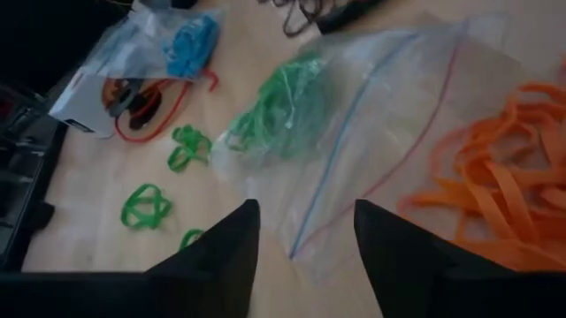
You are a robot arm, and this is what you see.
Tell me how far into the scene the surface at (265,268) sits, measured from the camera. Use centimetres. Answer: ~18.3 cm
How far away from the viewer does the surface at (222,104) sit, in centimetres? Answer: ~30.7 cm
Range to the surface at (268,143), in centimetres? Answer: ~23.9 cm
